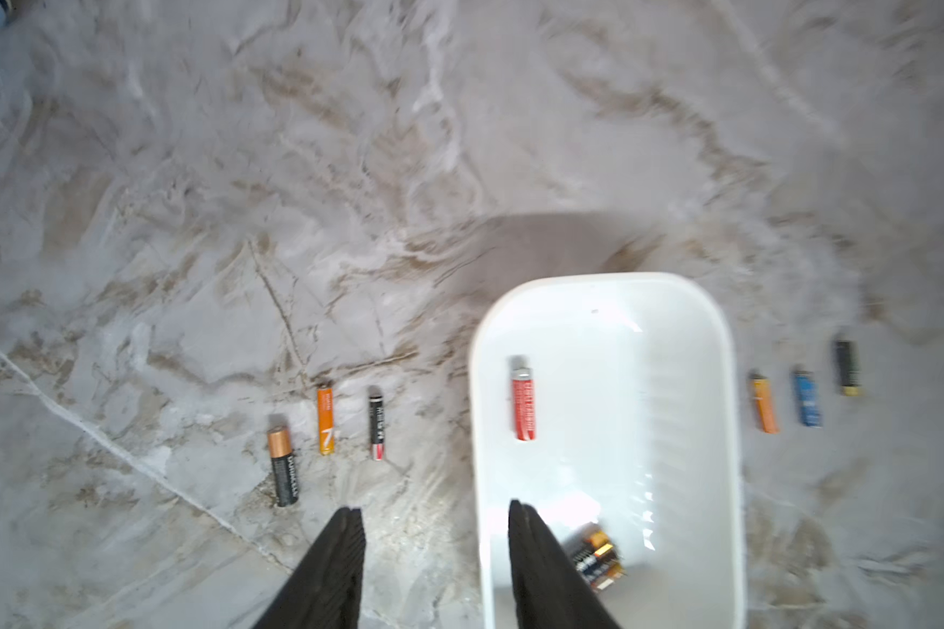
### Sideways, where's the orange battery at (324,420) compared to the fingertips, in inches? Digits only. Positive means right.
-3.0

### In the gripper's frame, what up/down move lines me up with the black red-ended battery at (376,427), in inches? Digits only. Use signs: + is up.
-3.5

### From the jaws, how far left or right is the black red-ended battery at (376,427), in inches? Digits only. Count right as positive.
-1.7

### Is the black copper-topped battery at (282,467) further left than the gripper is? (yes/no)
yes

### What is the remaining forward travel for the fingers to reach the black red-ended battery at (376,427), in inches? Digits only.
5.2

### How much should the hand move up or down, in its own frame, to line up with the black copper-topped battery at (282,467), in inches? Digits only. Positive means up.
-4.0

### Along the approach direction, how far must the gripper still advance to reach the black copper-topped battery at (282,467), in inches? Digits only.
4.4

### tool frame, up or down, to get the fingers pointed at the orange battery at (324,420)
down

